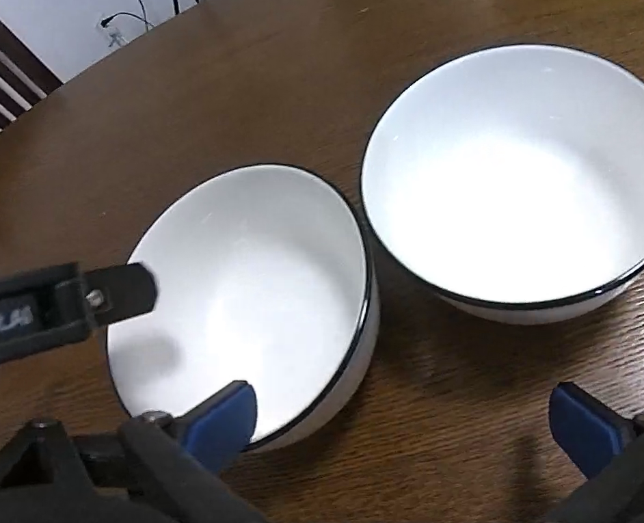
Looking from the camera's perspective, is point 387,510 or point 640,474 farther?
point 387,510

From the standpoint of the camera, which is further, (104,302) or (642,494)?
(104,302)

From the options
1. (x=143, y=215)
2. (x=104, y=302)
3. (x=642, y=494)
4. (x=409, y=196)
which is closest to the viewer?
(x=642, y=494)

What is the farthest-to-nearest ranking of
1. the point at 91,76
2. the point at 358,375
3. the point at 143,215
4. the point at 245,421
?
the point at 91,76, the point at 143,215, the point at 358,375, the point at 245,421

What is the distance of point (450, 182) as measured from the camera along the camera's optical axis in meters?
0.201

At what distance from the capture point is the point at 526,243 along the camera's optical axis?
7.54 inches

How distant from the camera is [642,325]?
0.170 metres

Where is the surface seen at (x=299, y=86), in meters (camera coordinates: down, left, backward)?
(-0.113, 0.017, -0.317)

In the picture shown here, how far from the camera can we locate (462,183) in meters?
0.203

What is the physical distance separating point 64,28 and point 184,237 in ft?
4.285

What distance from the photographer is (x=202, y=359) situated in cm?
21.2

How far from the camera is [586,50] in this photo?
0.244 meters

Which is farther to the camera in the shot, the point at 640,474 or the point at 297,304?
the point at 297,304

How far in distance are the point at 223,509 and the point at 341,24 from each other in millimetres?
342

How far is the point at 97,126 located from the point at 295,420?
373 millimetres

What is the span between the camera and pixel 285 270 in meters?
0.211

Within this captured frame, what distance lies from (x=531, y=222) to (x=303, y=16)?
261 millimetres

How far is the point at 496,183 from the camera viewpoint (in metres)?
0.204

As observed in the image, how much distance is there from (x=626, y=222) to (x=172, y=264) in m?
0.187

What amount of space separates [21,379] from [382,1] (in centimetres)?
36.8

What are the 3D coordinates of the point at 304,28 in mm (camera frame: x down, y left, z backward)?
(-173, 18, -353)

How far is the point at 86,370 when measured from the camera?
0.914 feet

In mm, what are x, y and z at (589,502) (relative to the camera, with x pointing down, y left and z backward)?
(33, -35, -56)
